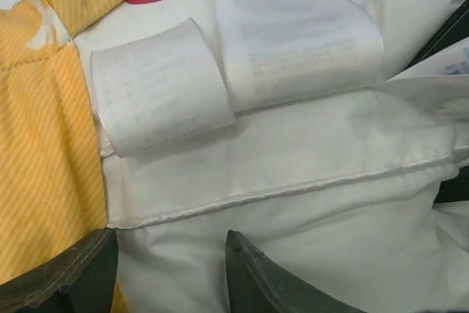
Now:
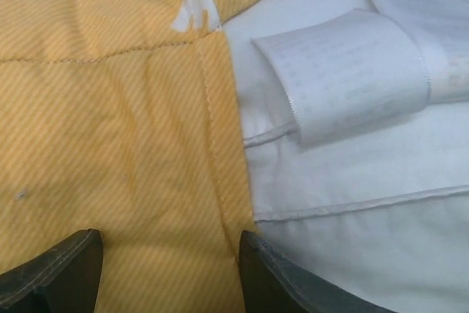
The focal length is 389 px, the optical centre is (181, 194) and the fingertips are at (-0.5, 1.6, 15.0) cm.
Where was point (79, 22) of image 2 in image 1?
out of view
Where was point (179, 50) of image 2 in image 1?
[34, 66]
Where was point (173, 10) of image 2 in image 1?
[33, 29]
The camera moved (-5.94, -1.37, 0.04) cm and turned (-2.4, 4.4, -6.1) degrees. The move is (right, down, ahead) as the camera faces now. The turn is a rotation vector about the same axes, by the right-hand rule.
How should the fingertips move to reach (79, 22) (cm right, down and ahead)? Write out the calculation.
In image 1: out of view, so can't triangulate
Depth: about 15.0 cm
Right of the camera = (x - centre x) * depth / focal length = (79 - 181) * 15.0 / 389 = -3.9 cm
Down from the camera = (y - centre y) * depth / focal length = (22 - 194) * 15.0 / 389 = -6.6 cm
Offset = (right, down, depth) - fingertips = (-3.9, -6.6, 15.0) - (-0.5, 1.6, 15.0) = (-3.4, -8.2, 0.0) cm
Between the fingers? no
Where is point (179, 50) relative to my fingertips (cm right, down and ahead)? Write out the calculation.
In image 1: (34, 66)
Lens distortion: small
With the camera's turn undone = (34, 66) rotated by (2.4, -4.4, 6.1) degrees = (12, 26)
Disparity in x = 12 - 179 = -167 px
Pixels from centre = 12 - 181 = -169 px
Depth = (focal length * move right - pixels from centre * move ahead) / disparity = (389 * (-5.94) - (-169) * 0.04) / (-167) = (-2310.66 - (-6.76)) / (-167) = -2303.9 / (-167) = 13.8 cm
Right of the camera = (x - centre x) * depth / focal length = (179 - 181) * 13.8 / 389 = -0.1 cm
Down from the camera = (y - centre y) * depth / focal length = (50 - 194) * 13.8 / 389 = -5.1 cm
Offset = (right, down, depth) - fingertips = (-0.1, -5.1, 13.8) - (-0.5, 1.6, 15.0) = (0.4, -6.7, -1.2) cm
Between the fingers? no
